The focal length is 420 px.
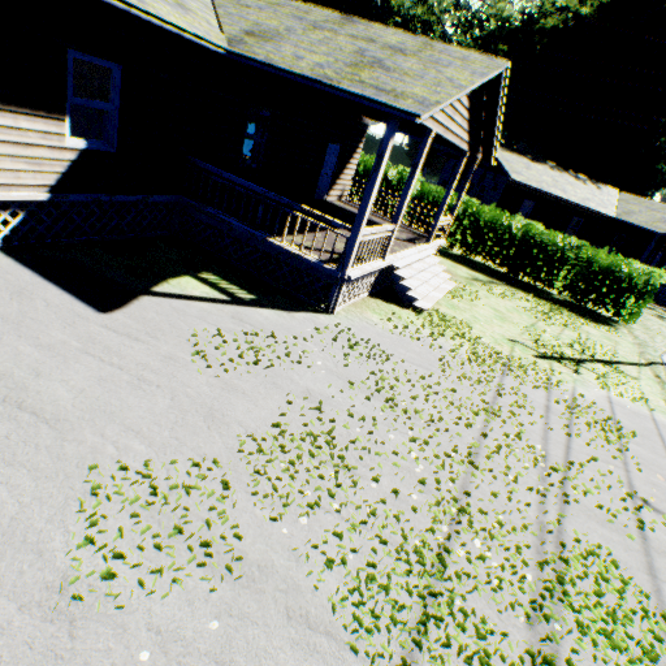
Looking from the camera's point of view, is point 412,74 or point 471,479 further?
point 412,74

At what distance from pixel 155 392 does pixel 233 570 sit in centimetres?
281

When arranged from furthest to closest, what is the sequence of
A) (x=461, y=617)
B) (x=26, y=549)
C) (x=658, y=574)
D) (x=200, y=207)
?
(x=200, y=207) > (x=658, y=574) > (x=461, y=617) > (x=26, y=549)

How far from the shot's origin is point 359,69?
345 inches

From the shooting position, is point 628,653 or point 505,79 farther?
point 505,79

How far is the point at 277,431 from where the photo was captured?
5.82 m

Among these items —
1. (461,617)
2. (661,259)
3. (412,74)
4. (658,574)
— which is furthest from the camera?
(661,259)

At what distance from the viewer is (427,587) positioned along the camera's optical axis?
14.0 ft

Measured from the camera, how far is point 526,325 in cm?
1388

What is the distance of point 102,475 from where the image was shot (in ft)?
14.5

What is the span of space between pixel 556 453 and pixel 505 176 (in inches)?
1084

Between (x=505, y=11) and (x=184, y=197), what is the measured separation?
41441 millimetres

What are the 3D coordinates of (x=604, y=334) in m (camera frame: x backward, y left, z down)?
(-16.52, -11.07, 0.09)

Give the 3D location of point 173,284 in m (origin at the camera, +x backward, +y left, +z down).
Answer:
(-8.85, 3.31, -1.01)

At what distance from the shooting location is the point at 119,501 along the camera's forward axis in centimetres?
424

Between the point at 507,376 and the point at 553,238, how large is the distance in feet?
41.1

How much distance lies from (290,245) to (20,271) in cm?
516

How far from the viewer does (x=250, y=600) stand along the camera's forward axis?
3.75m

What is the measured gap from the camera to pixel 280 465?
528 centimetres

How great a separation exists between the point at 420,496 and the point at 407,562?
1.10m

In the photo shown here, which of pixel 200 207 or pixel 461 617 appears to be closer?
pixel 461 617

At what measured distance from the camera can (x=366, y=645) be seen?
3.67 m

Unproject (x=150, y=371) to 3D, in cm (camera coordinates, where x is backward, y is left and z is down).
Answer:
(-615, 265, 56)
